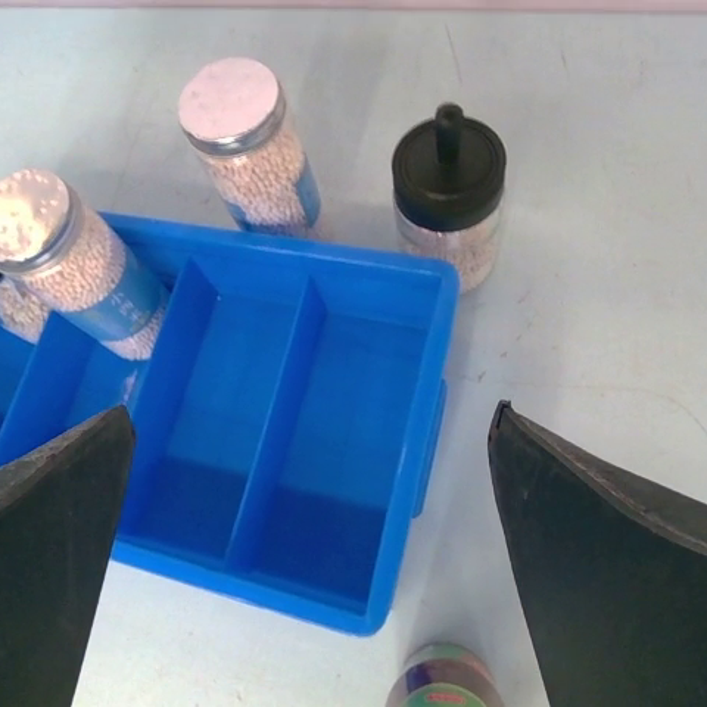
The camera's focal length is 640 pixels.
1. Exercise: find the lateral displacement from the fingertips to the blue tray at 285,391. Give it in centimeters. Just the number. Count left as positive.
1.6
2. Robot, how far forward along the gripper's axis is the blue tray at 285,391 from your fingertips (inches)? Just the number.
5.5
